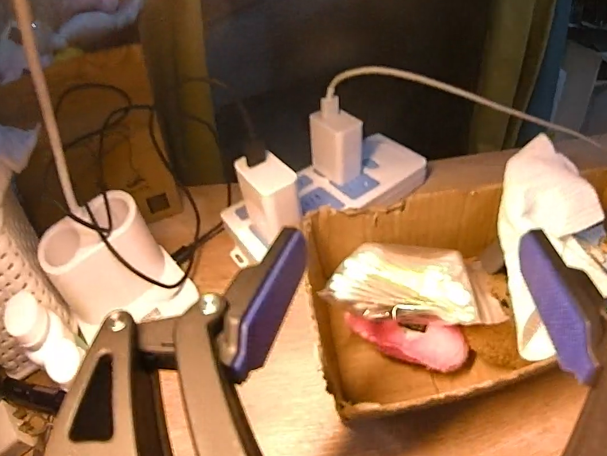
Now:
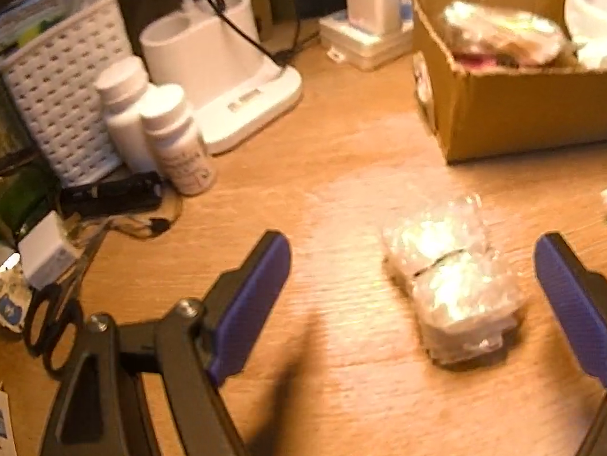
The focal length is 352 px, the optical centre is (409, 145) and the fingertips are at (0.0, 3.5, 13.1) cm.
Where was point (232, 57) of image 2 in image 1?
[126, 279]
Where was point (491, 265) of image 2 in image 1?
out of view
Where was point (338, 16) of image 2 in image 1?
[240, 209]
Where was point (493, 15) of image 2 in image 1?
[397, 268]
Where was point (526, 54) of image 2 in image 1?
[436, 319]
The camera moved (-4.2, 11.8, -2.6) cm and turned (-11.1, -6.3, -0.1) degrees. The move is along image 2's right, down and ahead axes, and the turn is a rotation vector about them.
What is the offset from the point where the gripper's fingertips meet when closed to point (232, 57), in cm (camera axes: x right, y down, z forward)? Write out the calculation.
Same point in image 1: (126, 279)
Lens distortion: too large to triangulate
Depth by eye ≈ 22.8 cm
Right of the camera ≈ -12.9 cm
Down from the camera ≈ -6.4 cm
From the fingertips = (right, down, depth) - fingertips = (-12.9, -6.4, 22.8) - (0.0, 3.5, 13.1) = (-12.9, -9.9, 9.7) cm
Between the fingers? no
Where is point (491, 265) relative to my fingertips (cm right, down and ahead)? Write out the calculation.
Same point in image 1: out of view, so can't triangulate
Depth by eye ≈ 12.8 cm
Right of the camera ≈ 3.2 cm
Down from the camera ≈ 4.6 cm
From the fingertips = (right, down, depth) - fingertips = (3.2, 4.6, 12.8) - (0.0, 3.5, 13.1) = (3.2, 1.1, -0.3) cm
Between the fingers? maybe
